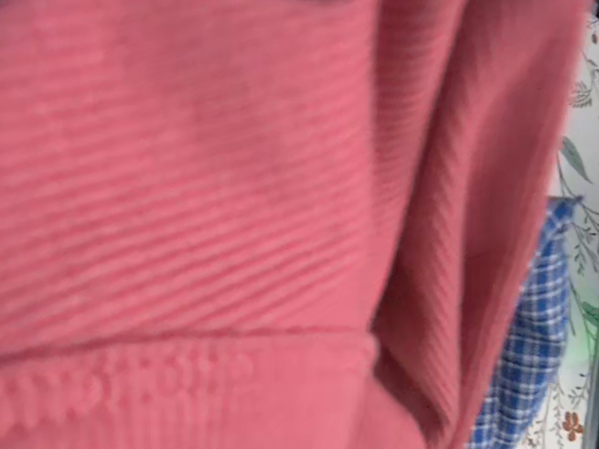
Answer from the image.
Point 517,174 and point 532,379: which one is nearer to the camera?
It looks like point 517,174 is nearer.
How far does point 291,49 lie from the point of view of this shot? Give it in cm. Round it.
That's 7 cm.
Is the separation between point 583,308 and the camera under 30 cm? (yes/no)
No.
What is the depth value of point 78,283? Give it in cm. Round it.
That's 6 cm.
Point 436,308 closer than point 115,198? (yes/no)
No.
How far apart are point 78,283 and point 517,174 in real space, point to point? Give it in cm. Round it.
Straight line: 7 cm.
